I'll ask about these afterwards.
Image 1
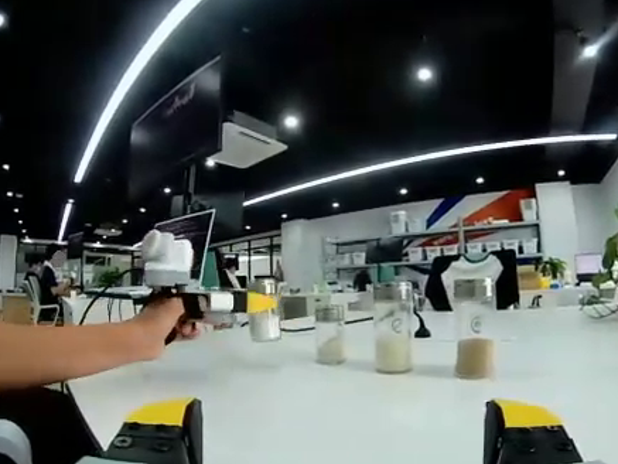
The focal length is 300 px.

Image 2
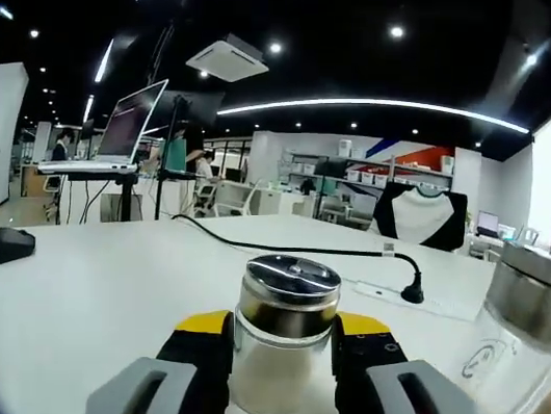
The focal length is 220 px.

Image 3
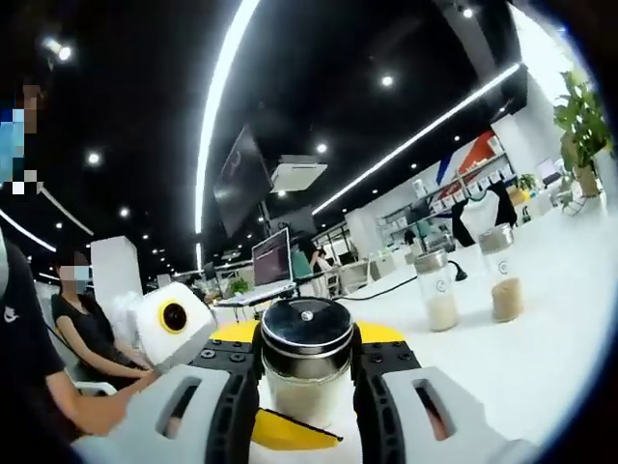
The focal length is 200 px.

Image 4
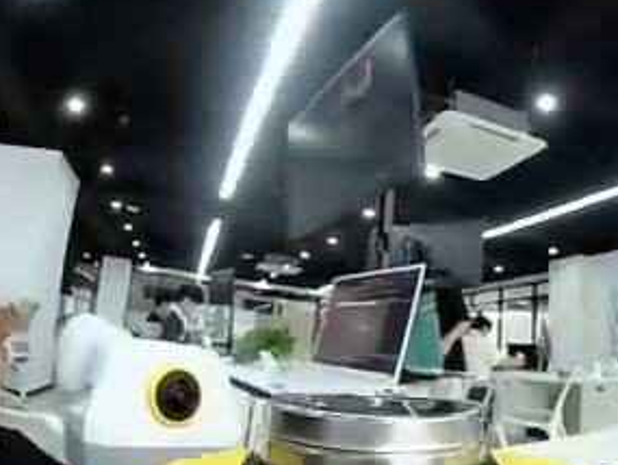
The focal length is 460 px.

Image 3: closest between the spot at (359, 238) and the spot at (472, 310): The spot at (472, 310).
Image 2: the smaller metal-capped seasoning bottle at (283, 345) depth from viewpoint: 0.08 meters.
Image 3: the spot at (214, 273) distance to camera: 4.14 meters.
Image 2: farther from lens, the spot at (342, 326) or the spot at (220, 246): The spot at (220, 246).
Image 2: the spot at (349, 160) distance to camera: 4.80 meters.
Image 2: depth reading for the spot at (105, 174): 0.41 meters.
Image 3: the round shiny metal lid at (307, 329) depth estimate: 0.09 meters.
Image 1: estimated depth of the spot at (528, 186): 4.14 meters.
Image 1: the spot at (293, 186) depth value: 5.07 meters.
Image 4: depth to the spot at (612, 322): 4.63 meters.
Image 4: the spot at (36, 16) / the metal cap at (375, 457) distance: 3.94 meters.
